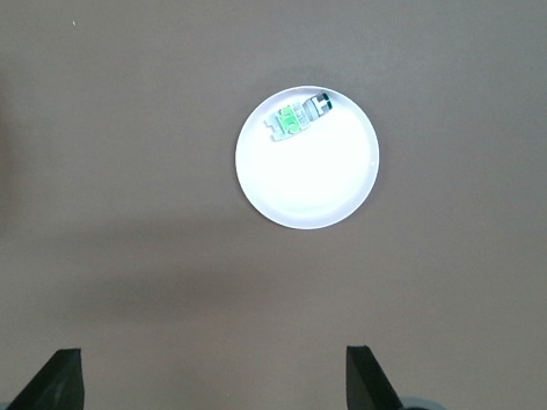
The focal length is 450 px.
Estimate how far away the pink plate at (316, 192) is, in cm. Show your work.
True span: about 18.5 cm
Opposite edges: (237, 144), (377, 172)
Span in the image = sqrt((377 - 237)^2 + (172 - 144)^2) = 143 px
Depth = focal length * true span / span in the image = 450 * 18.5 / 143 = 58.2 cm
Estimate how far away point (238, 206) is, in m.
0.607
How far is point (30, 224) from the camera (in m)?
0.622
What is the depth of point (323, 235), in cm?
60.7
